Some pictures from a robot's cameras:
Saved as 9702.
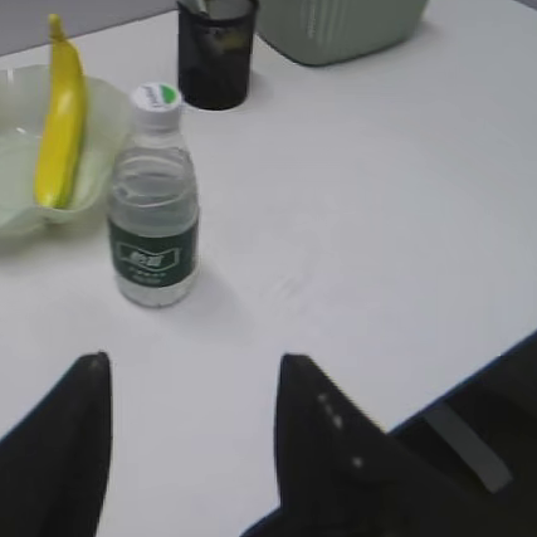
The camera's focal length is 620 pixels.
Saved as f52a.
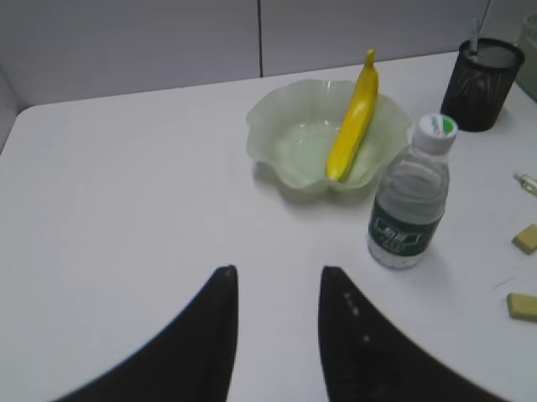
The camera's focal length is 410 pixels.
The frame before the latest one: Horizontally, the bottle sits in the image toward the left.
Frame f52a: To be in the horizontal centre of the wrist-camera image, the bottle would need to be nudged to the left.
